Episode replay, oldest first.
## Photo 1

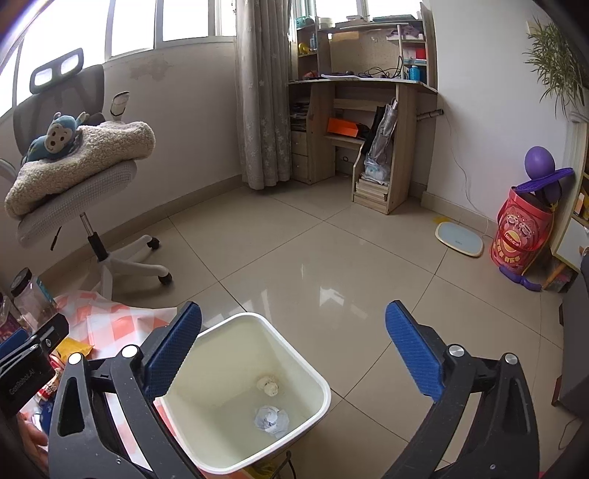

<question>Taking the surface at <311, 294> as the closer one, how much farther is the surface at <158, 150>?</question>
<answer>Depth difference is 32.5 cm.</answer>
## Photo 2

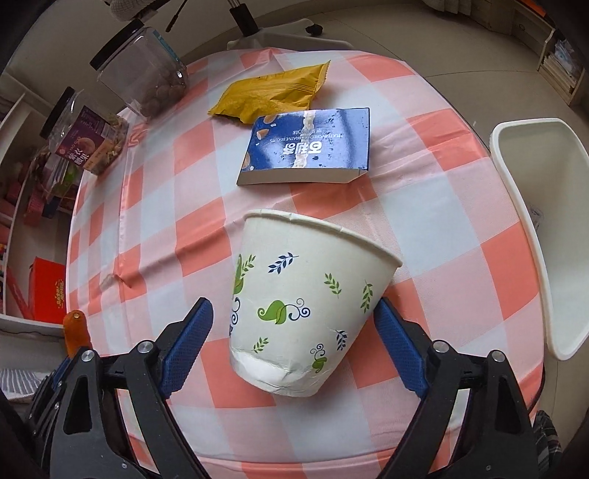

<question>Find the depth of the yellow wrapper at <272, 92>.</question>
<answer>17.2 cm from the camera.</answer>
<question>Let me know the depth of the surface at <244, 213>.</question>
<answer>The camera is 16.7 cm from the surface at <244, 213>.</answer>
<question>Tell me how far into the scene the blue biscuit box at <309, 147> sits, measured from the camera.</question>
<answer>14.0 cm from the camera.</answer>
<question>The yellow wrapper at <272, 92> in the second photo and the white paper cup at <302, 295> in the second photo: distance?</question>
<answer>The distance is about 17.7 cm.</answer>
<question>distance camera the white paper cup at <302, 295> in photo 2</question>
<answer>Depth: 8.7 cm.</answer>
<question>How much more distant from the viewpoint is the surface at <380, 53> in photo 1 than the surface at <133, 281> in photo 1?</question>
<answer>About 20.3 cm.</answer>
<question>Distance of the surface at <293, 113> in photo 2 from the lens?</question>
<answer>Depth: 15.4 cm.</answer>
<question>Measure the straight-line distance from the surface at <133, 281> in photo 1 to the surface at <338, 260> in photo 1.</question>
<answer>They're about 88.7 cm apart.</answer>
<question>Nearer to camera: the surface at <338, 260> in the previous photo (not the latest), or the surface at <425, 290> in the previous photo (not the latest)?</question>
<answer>The nearer one is the surface at <425, 290> in the previous photo (not the latest).</answer>
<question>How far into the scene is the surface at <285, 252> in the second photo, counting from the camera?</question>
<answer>It's roughly 9.1 cm from the lens.</answer>
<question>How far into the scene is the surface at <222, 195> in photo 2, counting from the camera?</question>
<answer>18.0 cm.</answer>
